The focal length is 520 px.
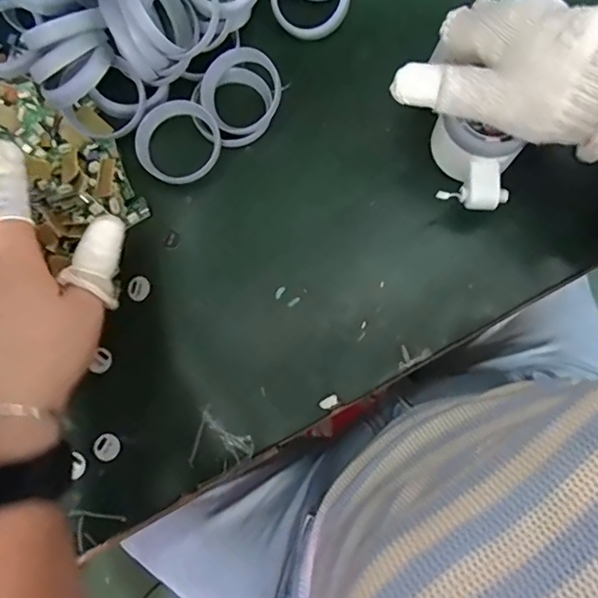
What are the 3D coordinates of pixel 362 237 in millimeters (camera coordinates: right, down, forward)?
(45, -43, 366)

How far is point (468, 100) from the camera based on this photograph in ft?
0.993

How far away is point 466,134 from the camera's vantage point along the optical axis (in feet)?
1.053

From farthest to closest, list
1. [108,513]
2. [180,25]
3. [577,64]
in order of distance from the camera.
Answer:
[180,25]
[108,513]
[577,64]

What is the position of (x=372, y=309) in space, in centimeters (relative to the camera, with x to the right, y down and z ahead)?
(5.0, 0.7, 35.0)

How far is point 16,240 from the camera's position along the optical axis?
0.297 m

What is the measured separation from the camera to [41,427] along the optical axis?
258 mm

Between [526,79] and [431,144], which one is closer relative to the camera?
[526,79]

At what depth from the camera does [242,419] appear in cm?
34.3

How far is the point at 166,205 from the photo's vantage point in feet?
1.205

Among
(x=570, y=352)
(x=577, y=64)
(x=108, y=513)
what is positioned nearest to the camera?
(x=577, y=64)

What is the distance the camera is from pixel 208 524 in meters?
0.480

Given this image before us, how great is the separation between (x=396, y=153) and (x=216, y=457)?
9.65 inches

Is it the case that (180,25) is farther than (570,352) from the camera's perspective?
No

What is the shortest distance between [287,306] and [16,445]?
0.590 feet

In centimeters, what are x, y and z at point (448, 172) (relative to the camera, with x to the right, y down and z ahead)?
(10.5, -8.9, 36.5)

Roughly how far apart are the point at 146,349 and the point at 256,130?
0.177 meters

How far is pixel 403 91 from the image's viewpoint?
31.5 centimetres

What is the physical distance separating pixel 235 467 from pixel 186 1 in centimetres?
31.8

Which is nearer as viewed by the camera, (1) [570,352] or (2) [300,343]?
(2) [300,343]

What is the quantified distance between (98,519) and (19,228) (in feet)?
0.618

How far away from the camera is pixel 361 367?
1.127ft
